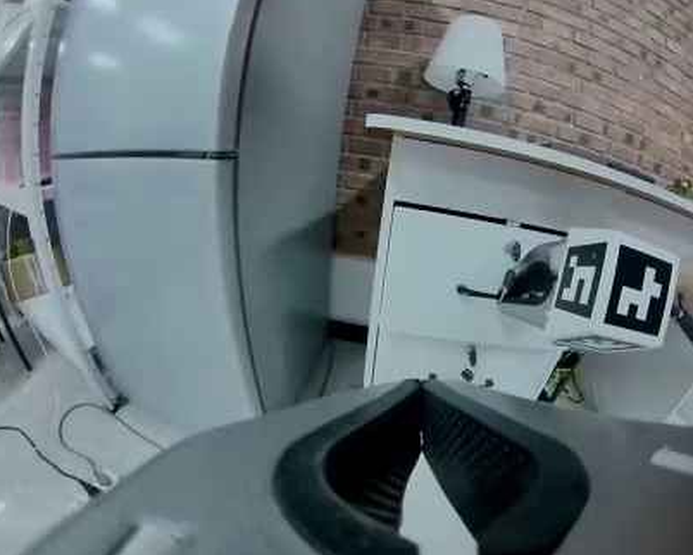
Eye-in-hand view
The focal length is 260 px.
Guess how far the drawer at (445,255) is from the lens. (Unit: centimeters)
Roughly 31.5 centimeters.
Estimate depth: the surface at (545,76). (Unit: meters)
That's 0.518 meters.
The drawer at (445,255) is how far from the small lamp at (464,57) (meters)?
Around 0.499 meters, point to point.
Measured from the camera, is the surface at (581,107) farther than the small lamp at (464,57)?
yes
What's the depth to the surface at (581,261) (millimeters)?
It's 129 millimeters away.
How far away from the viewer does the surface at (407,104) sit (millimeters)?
Somewhere near 692 millimeters.
